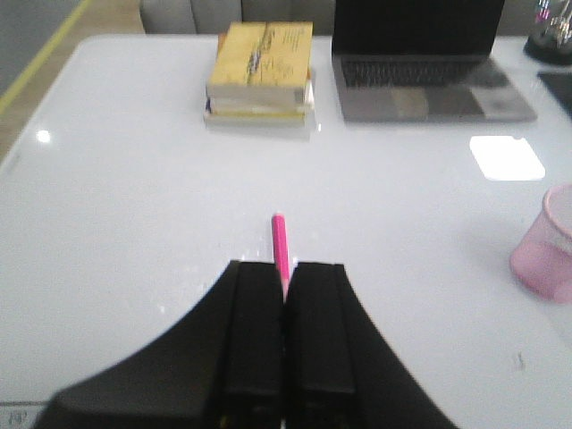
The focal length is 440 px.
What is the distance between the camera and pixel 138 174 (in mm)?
572

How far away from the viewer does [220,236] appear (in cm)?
50.3

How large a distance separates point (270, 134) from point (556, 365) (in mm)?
433

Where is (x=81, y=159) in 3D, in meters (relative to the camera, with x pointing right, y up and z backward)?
(-0.274, 0.047, -0.589)

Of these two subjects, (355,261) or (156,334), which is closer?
(156,334)

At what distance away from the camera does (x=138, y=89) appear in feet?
2.324

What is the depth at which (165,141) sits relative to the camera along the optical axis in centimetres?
62.0

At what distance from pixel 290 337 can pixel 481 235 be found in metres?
0.483

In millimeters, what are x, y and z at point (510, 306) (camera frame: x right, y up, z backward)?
(228, -114, -450)

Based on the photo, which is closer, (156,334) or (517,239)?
(156,334)

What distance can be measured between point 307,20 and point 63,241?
0.791 m

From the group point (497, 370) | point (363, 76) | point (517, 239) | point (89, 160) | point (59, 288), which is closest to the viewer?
point (497, 370)

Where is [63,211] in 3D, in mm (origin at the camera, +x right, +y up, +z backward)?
(-266, -20, -525)

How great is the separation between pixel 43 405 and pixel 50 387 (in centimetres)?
1.5

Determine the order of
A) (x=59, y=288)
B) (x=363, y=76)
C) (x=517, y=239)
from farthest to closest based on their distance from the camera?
1. (x=363, y=76)
2. (x=517, y=239)
3. (x=59, y=288)

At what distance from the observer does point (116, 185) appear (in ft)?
1.826

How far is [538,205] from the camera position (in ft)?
1.802

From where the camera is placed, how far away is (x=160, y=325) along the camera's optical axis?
1.395 ft

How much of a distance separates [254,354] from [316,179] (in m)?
0.498

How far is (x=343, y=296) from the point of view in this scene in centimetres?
9.9

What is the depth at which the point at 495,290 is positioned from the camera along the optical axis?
1.517 feet

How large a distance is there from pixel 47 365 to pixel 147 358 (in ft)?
1.298
